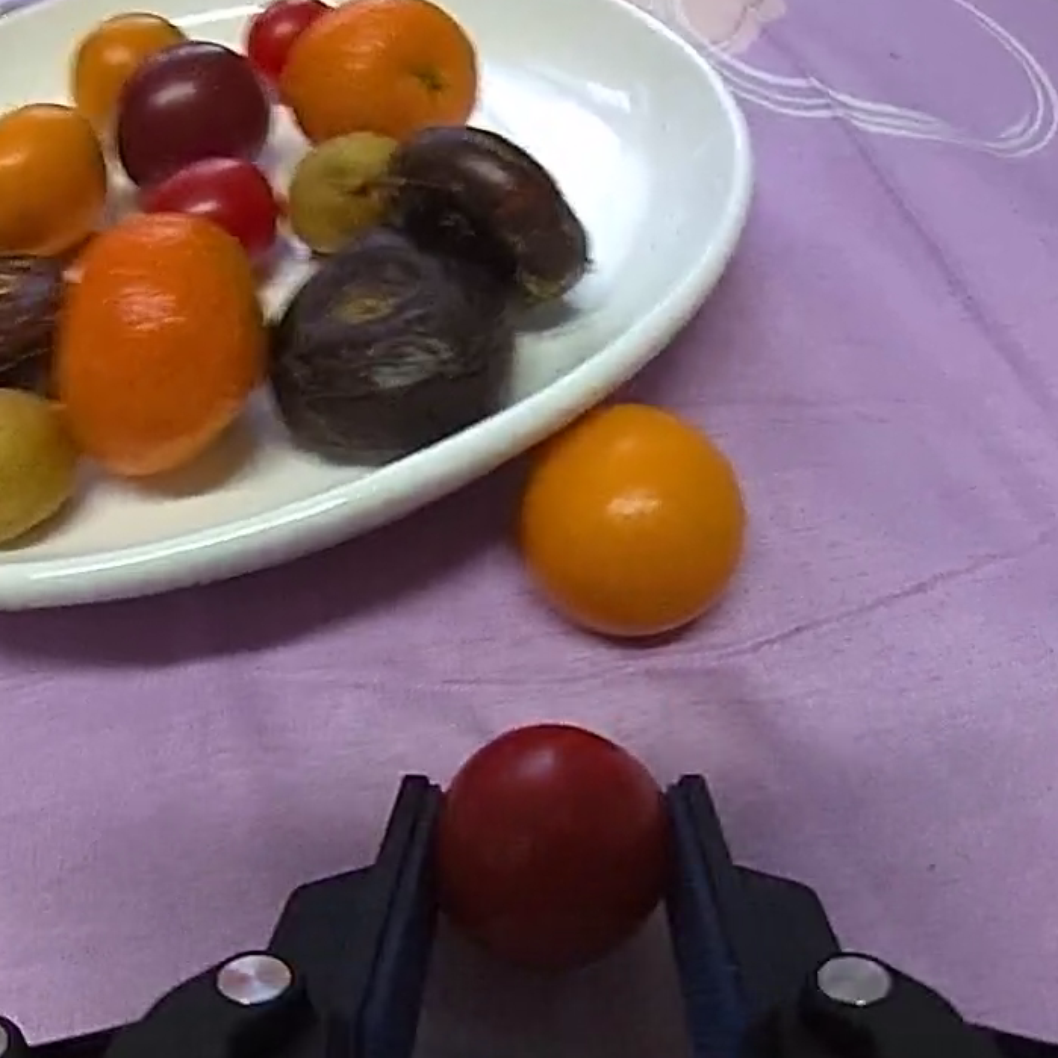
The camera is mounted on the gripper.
1. Should the white plate @ [634, 123] go down or up in the frame in order to reach the larger smooth yellow-orange fruit @ [634, 519]?
down
2. where is the glossy red tomato @ [550, 834] relative to the larger smooth yellow-orange fruit @ [634, 519] in camera left/right, up/down, forward/back terms? Answer in centimeters.
left 1.2 cm, down 3.8 cm and back 3.0 cm
3. When the white plate @ [634, 123] is moved over to the larger smooth yellow-orange fruit @ [634, 519], does it end up farther from the camera or closer to it?
closer
4. Is the glossy red tomato @ [550, 834] narrow enough to go between the gripper's fingers at their full opening of 7 cm?
yes
